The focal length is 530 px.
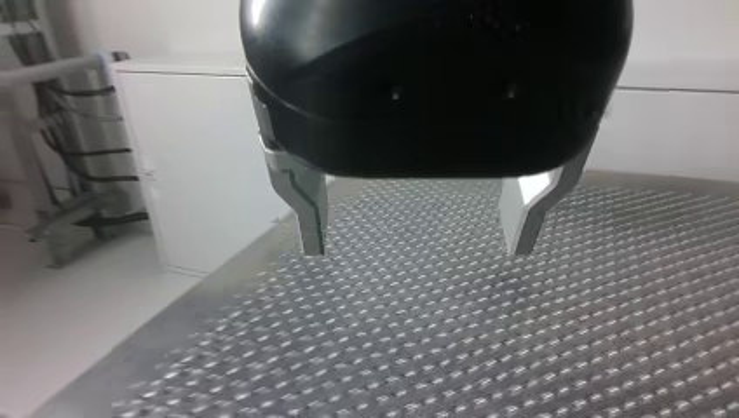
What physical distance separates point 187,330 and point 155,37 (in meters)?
1.64

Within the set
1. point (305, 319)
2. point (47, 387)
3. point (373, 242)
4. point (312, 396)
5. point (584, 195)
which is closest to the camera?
point (312, 396)

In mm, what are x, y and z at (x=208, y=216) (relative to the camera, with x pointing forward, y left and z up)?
(1687, 532, 28)

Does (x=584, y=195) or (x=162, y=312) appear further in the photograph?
(x=584, y=195)

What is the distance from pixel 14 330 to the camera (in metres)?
1.63

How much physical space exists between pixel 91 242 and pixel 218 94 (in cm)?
106.6

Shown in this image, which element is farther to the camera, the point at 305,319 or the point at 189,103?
the point at 189,103

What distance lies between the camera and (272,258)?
53.3 cm

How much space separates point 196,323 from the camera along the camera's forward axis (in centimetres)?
43.6

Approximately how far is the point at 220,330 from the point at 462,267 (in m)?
0.23

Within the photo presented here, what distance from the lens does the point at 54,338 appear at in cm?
158.2

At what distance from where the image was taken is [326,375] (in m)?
0.37

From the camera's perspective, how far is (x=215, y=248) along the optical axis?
5.691ft

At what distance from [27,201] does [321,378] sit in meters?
2.41

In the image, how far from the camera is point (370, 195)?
678 mm

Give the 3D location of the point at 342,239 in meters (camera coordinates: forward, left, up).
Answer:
(0.566, 0.035, -0.015)

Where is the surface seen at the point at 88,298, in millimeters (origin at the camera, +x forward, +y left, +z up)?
(1769, 956, -243)

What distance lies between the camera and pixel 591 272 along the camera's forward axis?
1.595 ft

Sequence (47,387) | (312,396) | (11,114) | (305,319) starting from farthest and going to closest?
1. (11,114)
2. (47,387)
3. (305,319)
4. (312,396)

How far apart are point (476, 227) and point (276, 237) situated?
8.64 inches

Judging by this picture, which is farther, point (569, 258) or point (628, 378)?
point (569, 258)

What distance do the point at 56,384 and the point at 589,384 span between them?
1.47m

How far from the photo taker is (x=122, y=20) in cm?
179.8
